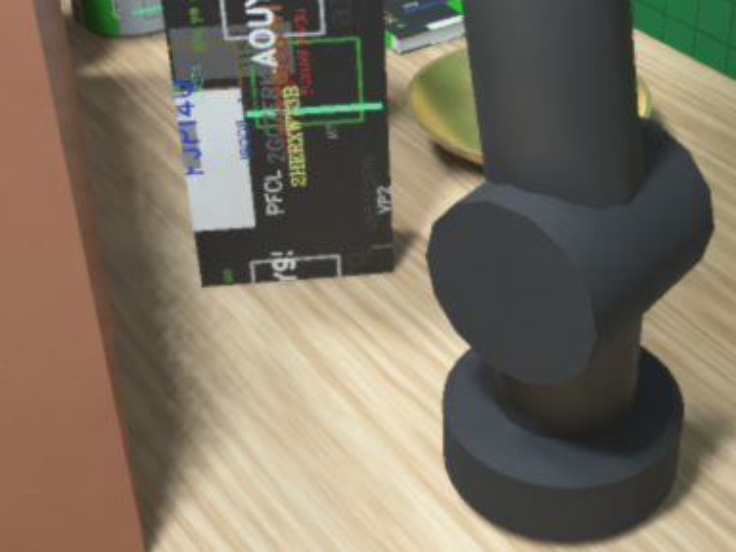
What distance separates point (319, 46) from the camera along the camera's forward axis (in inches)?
20.33

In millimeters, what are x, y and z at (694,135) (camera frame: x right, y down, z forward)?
(175, -75, 675)

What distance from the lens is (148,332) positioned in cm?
56.3

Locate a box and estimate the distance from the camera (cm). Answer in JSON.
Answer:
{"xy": [278, 69], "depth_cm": 52.2}

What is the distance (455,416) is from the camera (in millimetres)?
463

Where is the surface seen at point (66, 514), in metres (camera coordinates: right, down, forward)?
(-0.100, 0.079, 0.438)

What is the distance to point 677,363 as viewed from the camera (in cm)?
53.1

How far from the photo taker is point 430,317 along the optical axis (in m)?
0.562

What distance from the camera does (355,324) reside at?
0.561m

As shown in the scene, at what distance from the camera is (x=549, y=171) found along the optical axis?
0.388 m

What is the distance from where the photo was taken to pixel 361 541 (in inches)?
18.25
